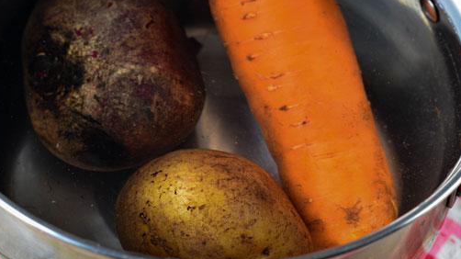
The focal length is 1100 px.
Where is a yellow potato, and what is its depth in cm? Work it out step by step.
Position in the image: (208, 211)
Endpoints: (118, 198), (303, 222)
Apparent span = sqrt((303 - 118)^2 + (222 - 198)^2) = 187 px
True span ≈ 6.9 cm
Distance = focal length * true span / apparent span = 1100 * 6.9 / 187 = 40.6 cm
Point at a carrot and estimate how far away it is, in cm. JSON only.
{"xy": [301, 83], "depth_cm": 48.2}
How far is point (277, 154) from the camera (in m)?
0.48
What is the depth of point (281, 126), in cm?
48.2
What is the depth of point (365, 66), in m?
0.49
